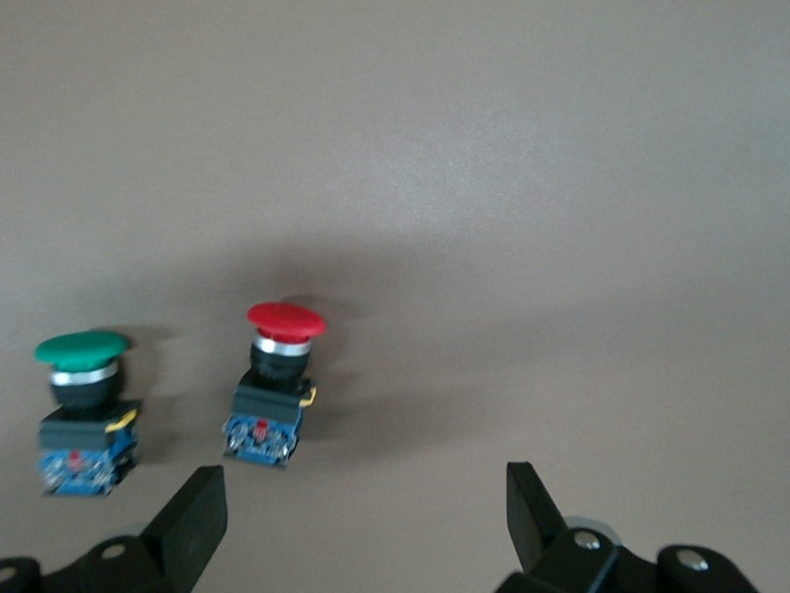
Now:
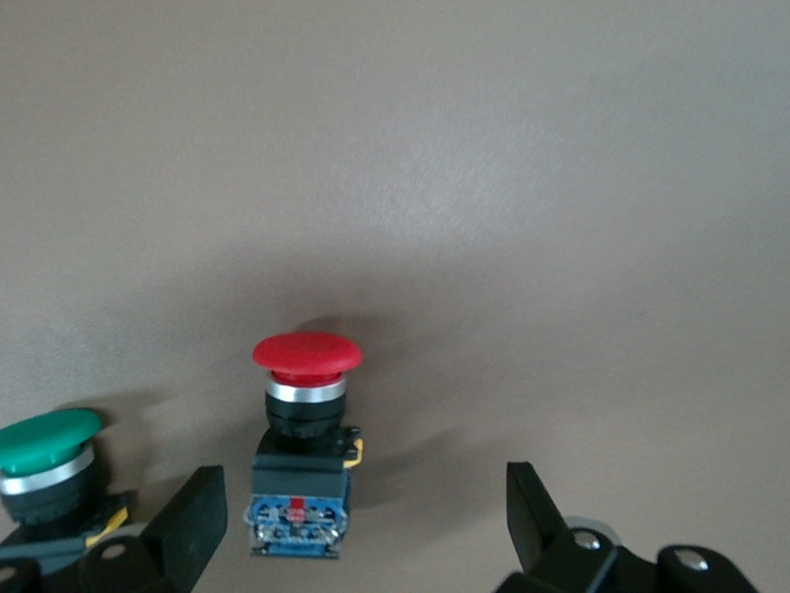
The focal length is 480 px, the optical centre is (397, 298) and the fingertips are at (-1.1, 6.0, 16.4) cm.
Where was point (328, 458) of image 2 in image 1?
[290, 396]
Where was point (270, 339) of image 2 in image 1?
[261, 304]
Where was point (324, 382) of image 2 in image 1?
[295, 341]
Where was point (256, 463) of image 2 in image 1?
[237, 391]
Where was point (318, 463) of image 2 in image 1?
[282, 398]
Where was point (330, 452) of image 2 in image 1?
[291, 392]
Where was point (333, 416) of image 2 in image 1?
[298, 367]
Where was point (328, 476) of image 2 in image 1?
[288, 409]
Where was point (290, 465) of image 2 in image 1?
[262, 396]
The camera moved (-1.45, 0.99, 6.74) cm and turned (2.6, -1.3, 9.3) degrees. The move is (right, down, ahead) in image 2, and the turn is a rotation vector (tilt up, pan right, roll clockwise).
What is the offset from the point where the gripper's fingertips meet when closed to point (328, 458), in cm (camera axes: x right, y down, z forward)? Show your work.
In image 1: (290, 396)
Lens distortion: small
With the camera's turn undone = (290, 396) rotated by (-2.6, 1.3, -9.3) degrees = (319, 434)
Disparity in y = 434 − 458 = -24 px
Pixels from centre = 434 − 298 = 136 px
Depth = (focal length × move down − pixels from centre × move ahead) / disparity = (480 × 0.99 − 136 × 6.74) / (-24) = (475.2 − 916.64) / (-24) = -441.44 / (-24) = 18.4 cm
Right of the camera = (x − centre x) × depth / focal length = (328 − 397) × 18.4 / 480 = -2.6 cm
Down from the camera = (y − centre y) × depth / focal length = (458 − 298) × 18.4 / 480 = 6.1 cm
From the fingertips = (right, down, depth) − fingertips = (-2.6, 6.1, 18.4) − (-1.1, 6.0, 16.4) = (-1.5, 0.1, 2.0) cm
If I closed now, would that point be between the fingertips? no
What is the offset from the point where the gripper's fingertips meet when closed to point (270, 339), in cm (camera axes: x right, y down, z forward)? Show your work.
In image 1: (261, 304)
Lens distortion: small
With the camera's turn undone = (261, 304) rotated by (-2.6, 1.3, -9.3) degrees = (277, 347)
Disparity in y = 347 − 339 = 8 px, too small to triangulate
Depth ≈ 19.1 cm
Right of the camera = (x − centre x) × depth / focal length = (270 − 397) × 19.1 / 480 = -5.1 cm
Down from the camera = (y − centre y) × depth / focal length = (339 − 298) × 19.1 / 480 = 1.6 cm
From the fingertips = (right, down, depth) − fingertips = (-5.1, 1.6, 19.1) − (-1.1, 6.0, 16.4) = (-4.0, -4.4, 2.7) cm
If I closed now, would that point be between the fingertips? no
